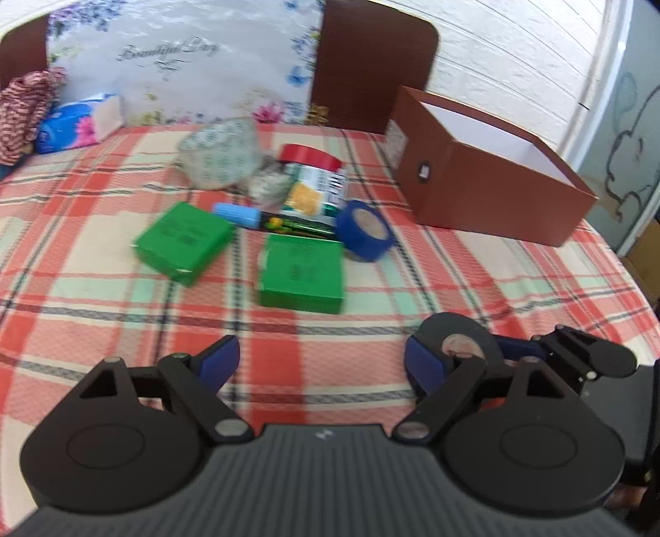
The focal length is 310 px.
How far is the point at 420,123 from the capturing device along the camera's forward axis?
1.023ft

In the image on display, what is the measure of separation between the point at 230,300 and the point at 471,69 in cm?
59.6

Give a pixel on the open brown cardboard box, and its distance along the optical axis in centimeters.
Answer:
(490,181), 27.4 centimeters

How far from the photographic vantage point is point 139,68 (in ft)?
1.142

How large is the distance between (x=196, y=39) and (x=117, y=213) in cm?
30.7

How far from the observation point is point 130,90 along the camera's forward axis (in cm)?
36.8

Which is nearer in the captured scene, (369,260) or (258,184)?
(369,260)

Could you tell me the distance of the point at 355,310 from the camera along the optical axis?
0.223 m

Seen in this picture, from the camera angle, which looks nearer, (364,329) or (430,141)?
(364,329)

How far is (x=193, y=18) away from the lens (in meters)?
0.318

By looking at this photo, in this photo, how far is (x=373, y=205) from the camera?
33.2 cm

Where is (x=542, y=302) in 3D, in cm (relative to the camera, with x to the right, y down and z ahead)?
(23.8, 4.0, 26.7)

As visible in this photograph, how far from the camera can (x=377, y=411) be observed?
0.551 ft

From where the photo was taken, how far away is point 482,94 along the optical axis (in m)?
0.497

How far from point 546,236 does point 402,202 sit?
225 mm

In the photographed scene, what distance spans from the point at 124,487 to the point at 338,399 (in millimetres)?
146

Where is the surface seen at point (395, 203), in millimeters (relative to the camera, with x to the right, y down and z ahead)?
(86, -73, 344)

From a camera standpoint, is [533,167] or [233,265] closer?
[233,265]
